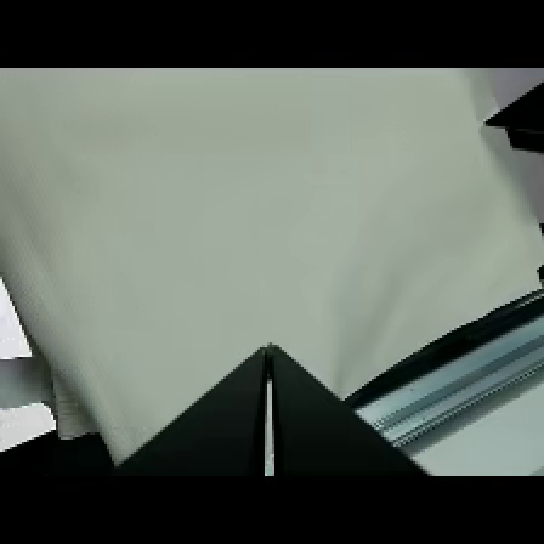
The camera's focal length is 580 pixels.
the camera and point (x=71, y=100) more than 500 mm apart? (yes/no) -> no
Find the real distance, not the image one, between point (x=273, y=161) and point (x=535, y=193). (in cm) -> 21.9 cm
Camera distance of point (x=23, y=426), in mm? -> 315 mm
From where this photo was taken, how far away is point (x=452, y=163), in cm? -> 40.4 cm
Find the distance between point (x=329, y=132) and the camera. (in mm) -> 362 mm
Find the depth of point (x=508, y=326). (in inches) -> 17.3 in
